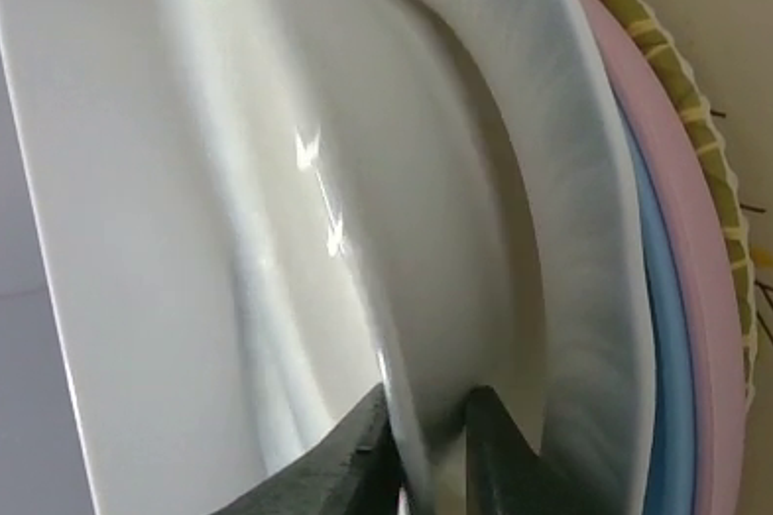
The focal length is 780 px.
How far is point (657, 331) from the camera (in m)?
0.119
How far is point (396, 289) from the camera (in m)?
0.127
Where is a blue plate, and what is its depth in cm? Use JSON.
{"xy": [671, 472], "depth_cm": 12.0}
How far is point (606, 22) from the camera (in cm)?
13.0
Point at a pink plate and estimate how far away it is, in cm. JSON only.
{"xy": [685, 197], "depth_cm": 12.1}
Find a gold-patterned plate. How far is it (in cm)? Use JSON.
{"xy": [632, 12], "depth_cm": 14.8}
